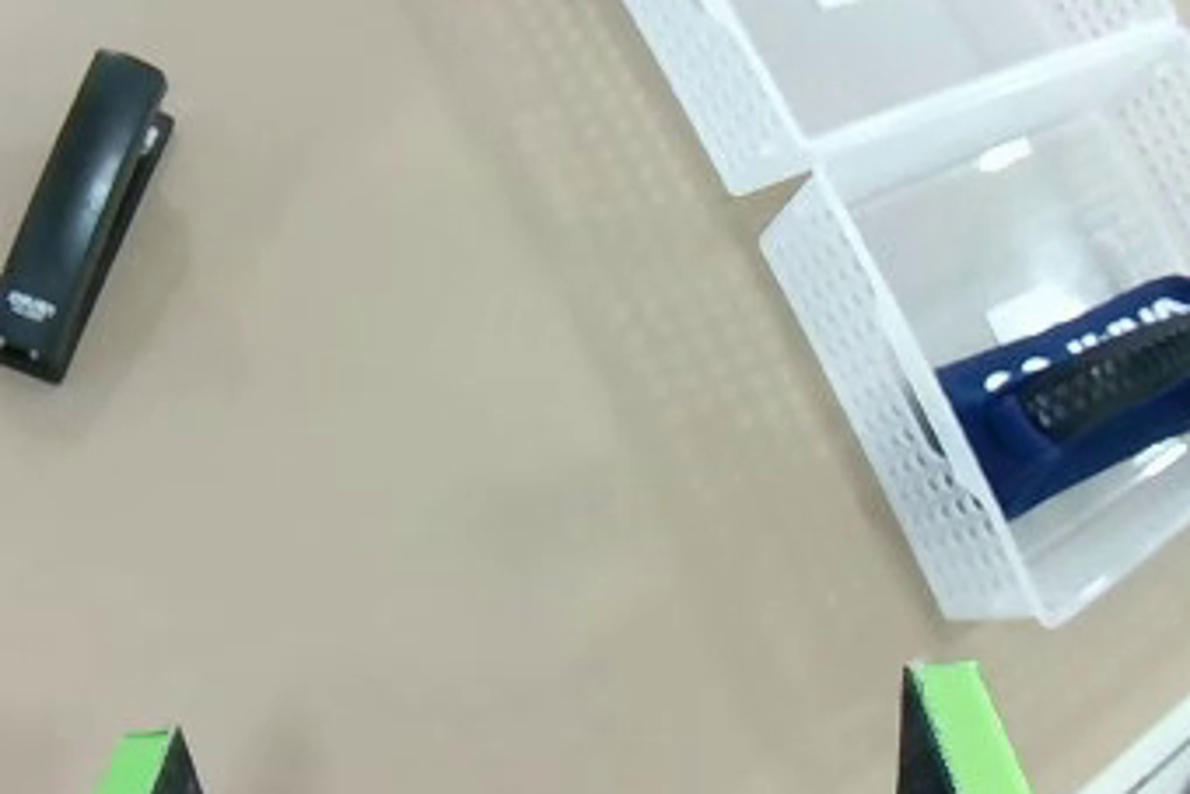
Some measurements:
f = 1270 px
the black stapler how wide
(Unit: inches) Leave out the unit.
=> 1.4
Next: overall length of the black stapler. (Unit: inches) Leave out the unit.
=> 4.7
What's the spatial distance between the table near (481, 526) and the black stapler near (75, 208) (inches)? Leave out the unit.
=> 7.7
